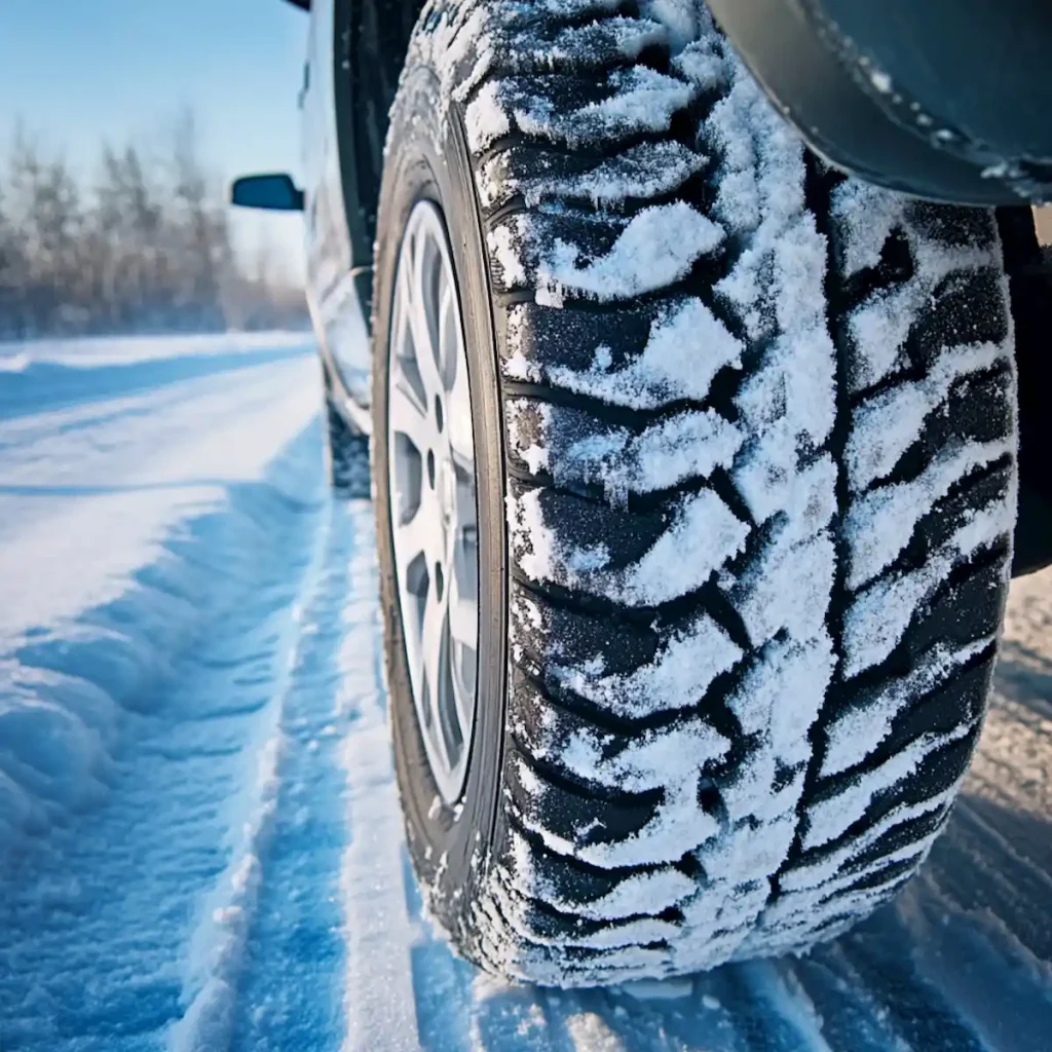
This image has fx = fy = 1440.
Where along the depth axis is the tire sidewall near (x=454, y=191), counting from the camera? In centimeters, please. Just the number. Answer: 91.7
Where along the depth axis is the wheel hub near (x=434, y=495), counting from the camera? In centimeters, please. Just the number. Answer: 112.9
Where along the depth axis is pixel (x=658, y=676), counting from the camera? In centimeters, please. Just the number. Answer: 80.9
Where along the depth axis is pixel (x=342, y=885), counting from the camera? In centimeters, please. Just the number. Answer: 115.7
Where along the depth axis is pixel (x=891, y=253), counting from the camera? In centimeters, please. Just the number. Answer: 80.4
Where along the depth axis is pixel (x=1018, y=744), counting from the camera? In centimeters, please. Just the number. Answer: 129.1
